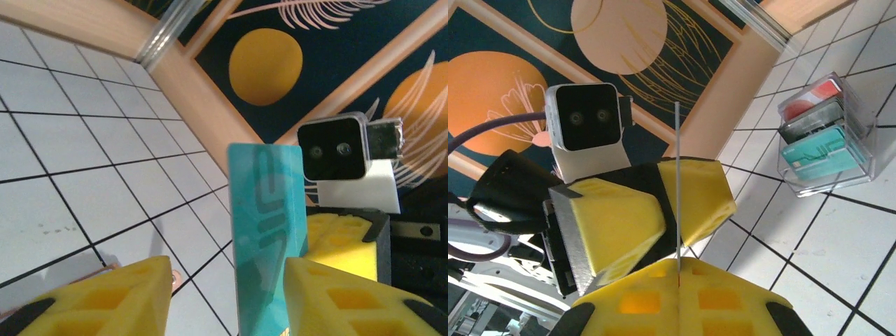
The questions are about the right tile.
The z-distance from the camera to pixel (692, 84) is 78.7cm.
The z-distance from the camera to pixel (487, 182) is 20.9cm.
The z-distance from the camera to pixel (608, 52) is 73.2cm.
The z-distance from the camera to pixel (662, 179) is 16.9cm.
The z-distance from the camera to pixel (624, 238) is 11.2cm.
